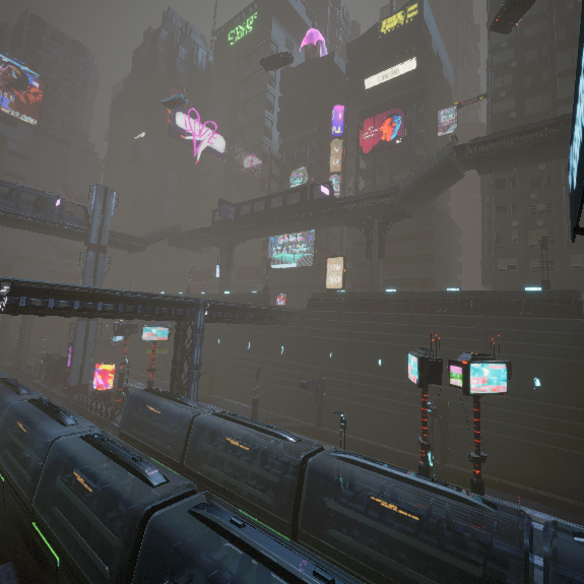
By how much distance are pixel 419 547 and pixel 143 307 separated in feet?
70.7

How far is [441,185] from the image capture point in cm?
3267

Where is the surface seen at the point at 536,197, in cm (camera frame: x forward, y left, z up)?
(3344, -2599, 1005)

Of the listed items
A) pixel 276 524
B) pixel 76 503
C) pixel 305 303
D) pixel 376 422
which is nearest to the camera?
pixel 76 503

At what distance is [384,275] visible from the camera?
42.7m

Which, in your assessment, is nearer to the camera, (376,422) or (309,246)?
(376,422)

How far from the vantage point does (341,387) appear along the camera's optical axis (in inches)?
1302

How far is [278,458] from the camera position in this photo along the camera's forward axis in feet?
56.5

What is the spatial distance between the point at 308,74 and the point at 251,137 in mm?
19928

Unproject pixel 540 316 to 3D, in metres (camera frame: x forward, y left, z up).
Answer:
(23.73, -18.52, -1.79)

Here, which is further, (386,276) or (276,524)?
(386,276)

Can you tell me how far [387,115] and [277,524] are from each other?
152 ft

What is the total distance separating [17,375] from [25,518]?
4892 centimetres

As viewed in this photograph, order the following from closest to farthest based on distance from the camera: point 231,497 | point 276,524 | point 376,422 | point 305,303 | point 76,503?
point 76,503 < point 276,524 < point 231,497 < point 376,422 < point 305,303

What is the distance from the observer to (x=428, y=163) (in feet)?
101

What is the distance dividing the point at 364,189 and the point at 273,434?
39.4 meters

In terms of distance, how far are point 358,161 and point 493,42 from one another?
19.8 m

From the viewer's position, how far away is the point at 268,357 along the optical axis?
40010 mm

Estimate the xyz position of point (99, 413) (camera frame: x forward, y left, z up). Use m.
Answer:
(34.22, 19.67, -12.39)

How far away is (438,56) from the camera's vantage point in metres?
49.3

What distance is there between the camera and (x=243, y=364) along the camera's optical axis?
1667 inches

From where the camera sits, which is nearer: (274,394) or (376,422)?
(376,422)

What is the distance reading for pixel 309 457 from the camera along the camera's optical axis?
15189 mm
